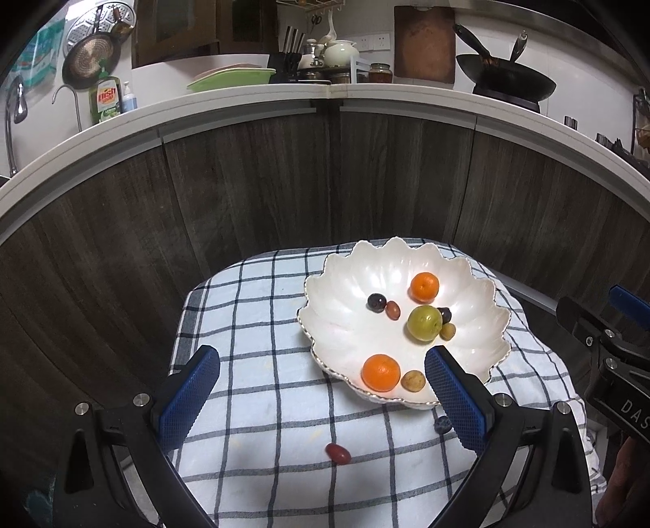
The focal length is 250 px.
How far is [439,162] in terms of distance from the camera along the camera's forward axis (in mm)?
469

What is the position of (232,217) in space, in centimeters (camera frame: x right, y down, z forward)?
(-19.0, -12.7, 50.1)

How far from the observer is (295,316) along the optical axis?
375mm

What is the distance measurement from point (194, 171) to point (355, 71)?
2.686 feet

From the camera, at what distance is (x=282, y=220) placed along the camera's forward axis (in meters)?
0.627

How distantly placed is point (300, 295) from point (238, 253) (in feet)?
0.763

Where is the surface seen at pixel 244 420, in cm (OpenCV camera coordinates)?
(-9.0, 16.7, 24.6)

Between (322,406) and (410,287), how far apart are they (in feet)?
0.729

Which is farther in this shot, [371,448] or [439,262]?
[439,262]

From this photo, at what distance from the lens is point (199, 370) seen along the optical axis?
8.5cm

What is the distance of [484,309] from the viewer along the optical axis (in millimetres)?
309

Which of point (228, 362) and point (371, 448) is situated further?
point (228, 362)

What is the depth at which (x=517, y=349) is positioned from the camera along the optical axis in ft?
0.920

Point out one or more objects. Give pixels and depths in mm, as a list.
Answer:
- white scalloped bowl (349,284): 388 mm
- blueberry (442,425): 220 mm
- green apple (425,323): 295 mm
- blue checked cloth (252,325): 360 mm
- red date (338,453): 207 mm

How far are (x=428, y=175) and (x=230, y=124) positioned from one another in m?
0.440

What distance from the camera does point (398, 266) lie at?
40.3cm

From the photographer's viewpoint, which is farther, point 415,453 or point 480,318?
point 480,318

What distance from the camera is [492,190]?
418 millimetres
